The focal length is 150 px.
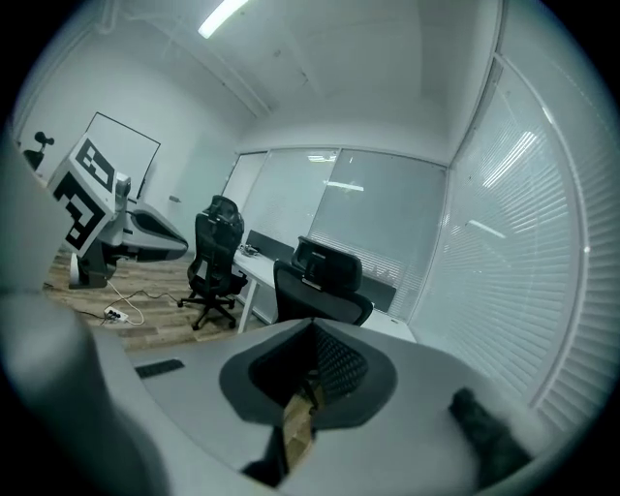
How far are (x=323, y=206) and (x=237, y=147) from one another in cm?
268.1

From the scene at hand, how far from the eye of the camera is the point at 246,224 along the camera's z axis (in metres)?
2.13

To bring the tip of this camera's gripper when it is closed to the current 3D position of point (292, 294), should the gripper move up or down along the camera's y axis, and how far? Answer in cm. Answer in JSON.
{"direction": "down", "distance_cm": 19.8}

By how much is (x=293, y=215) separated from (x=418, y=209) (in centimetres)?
140.3

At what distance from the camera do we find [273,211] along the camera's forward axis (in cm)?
194.3

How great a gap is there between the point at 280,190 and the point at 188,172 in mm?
1890

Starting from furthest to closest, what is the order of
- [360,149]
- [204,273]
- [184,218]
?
[184,218]
[360,149]
[204,273]

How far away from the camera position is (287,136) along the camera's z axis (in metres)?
2.15

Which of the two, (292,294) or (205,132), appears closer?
(292,294)

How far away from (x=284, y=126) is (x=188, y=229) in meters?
2.66

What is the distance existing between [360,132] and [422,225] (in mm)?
1471

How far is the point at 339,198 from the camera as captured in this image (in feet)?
5.23

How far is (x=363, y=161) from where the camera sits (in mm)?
1559

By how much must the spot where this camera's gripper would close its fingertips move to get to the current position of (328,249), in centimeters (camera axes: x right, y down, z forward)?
(6.7, -4.3, 46.0)

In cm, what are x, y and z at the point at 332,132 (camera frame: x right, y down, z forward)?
(28.1, -167.4, 180.8)

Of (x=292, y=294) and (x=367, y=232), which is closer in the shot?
(x=292, y=294)

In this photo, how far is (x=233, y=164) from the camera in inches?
105.71

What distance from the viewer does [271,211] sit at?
195.6cm

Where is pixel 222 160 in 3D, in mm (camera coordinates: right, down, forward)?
(-1873, -1783, 2470)

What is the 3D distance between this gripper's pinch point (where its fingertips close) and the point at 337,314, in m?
0.58

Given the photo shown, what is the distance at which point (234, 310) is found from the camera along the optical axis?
1668 millimetres

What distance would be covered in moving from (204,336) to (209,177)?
2779 mm

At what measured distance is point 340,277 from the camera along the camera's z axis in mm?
589

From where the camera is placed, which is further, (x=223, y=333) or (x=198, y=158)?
(x=198, y=158)

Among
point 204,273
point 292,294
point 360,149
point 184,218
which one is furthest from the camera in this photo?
point 184,218

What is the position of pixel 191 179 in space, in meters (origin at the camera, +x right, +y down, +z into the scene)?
(-2.254, -1.244, 2.102)

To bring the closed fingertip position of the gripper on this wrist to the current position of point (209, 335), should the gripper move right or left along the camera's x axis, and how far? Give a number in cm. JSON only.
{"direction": "left", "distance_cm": 97.7}
